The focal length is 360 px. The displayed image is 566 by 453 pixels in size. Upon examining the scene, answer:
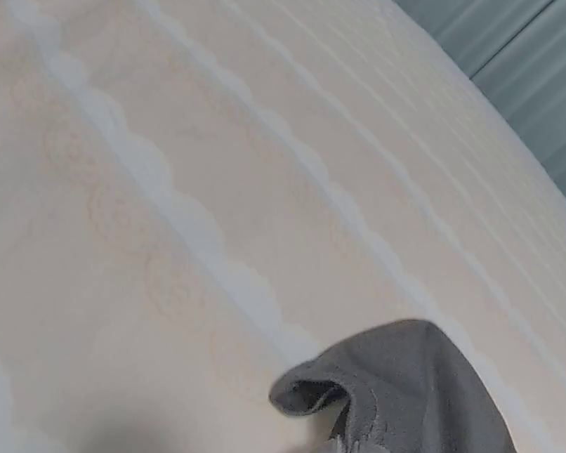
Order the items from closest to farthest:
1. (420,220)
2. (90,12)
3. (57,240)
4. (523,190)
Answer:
(57,240)
(90,12)
(420,220)
(523,190)

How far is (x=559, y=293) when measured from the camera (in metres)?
0.293

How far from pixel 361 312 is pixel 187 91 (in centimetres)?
12.1

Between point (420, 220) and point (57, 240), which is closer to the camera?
point (57, 240)

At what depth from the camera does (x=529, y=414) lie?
0.151 metres

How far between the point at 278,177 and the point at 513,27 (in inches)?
52.67

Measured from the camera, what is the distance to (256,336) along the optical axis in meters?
0.106

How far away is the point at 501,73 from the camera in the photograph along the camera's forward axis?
3.588 feet

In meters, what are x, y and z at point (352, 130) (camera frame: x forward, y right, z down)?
(0.226, 0.042, -0.061)

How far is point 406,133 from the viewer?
0.922 feet

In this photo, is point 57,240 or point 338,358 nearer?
point 57,240

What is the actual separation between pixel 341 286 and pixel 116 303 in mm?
81

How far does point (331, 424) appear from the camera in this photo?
0.096 meters

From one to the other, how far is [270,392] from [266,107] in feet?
0.458

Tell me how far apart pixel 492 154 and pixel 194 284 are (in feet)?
1.576

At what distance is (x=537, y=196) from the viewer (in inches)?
19.73

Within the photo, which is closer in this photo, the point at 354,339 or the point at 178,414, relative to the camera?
the point at 178,414

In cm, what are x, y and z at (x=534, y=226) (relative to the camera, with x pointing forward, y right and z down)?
(37.5, 30.2, -0.6)

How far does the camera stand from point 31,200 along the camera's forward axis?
9.4 cm

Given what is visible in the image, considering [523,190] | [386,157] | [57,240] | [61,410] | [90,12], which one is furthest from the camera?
[523,190]

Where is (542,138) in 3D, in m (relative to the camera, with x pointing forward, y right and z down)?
(1.077, 0.904, -0.340)

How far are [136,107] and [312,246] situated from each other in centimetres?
8.7

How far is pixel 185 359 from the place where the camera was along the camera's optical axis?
3.60 inches
